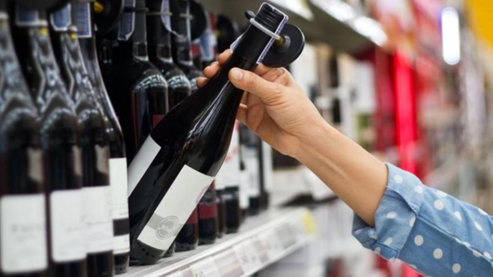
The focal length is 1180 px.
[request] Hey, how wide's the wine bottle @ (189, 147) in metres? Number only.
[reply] 0.08
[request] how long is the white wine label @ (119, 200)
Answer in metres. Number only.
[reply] 0.10
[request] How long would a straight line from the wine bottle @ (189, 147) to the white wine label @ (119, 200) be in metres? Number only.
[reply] 0.13
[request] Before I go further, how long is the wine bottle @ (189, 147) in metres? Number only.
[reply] 0.31
